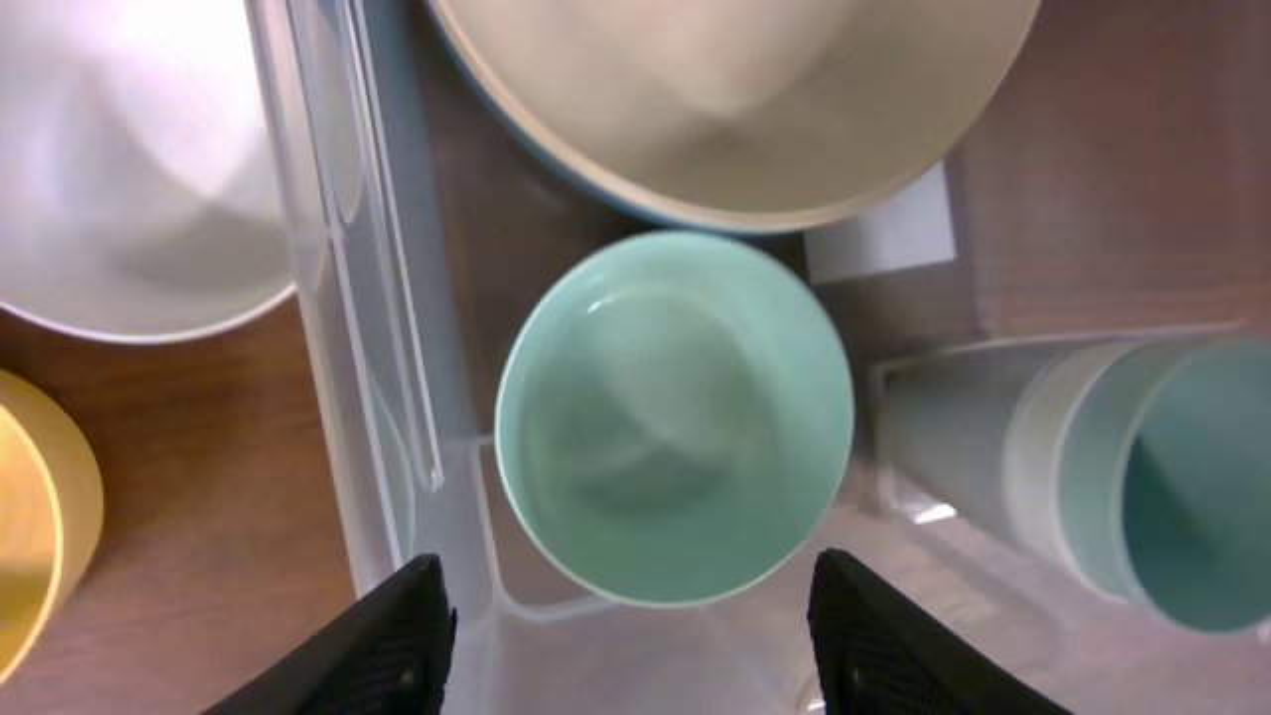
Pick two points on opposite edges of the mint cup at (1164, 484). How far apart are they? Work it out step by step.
True size ≈ 7.3 cm
Edges: (1164, 344), (1164, 614)
Size in the image = 614 − 344 = 270 px
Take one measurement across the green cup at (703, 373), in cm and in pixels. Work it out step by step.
True size ≈ 12.2 cm
Edges: (570, 574), (778, 263)
Size in the image = √((778 − 570)² + (574 − 263)²) = 374 px
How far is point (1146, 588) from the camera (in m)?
0.182
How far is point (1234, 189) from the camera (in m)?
0.326
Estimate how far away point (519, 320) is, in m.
0.247
